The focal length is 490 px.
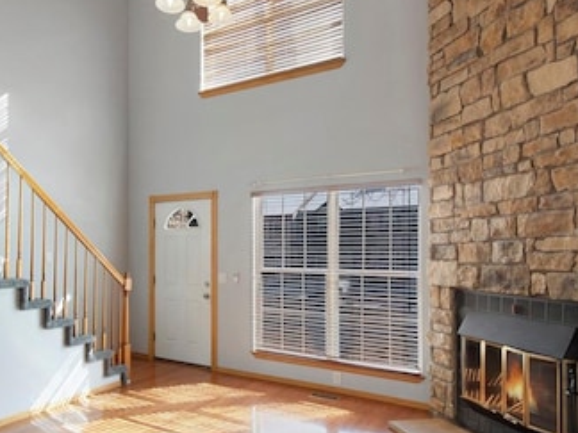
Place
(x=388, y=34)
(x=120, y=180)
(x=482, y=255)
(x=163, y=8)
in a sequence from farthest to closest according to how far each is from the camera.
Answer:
(x=120, y=180) > (x=388, y=34) > (x=482, y=255) > (x=163, y=8)

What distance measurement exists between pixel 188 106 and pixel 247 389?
3393mm

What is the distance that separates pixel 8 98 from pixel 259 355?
3.81 metres

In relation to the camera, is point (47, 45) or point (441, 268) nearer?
point (441, 268)

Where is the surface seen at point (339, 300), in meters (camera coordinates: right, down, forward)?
(0.49, 0.86, 5.08)

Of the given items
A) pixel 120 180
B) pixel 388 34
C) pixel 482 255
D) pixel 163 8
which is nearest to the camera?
pixel 163 8

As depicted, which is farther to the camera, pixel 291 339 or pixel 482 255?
pixel 291 339

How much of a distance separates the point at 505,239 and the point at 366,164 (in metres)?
1.64

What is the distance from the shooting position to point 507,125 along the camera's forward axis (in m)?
3.62

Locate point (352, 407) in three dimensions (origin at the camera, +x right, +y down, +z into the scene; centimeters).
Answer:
(56, 176, 454)

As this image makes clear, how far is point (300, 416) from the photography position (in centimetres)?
422

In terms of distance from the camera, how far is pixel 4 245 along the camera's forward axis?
4655 millimetres

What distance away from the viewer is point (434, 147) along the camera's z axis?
439cm

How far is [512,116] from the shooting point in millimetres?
3575

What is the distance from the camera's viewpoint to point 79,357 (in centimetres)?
441

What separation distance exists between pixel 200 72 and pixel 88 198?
2.05 m

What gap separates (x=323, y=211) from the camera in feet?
17.1

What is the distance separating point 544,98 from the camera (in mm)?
3336

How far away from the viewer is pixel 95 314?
554 centimetres

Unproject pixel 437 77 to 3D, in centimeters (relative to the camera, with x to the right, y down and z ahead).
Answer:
(119, -113, 437)

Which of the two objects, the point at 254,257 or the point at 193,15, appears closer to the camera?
the point at 193,15

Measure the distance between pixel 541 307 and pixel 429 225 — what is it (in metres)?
1.28

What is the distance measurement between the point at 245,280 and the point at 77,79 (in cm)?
311
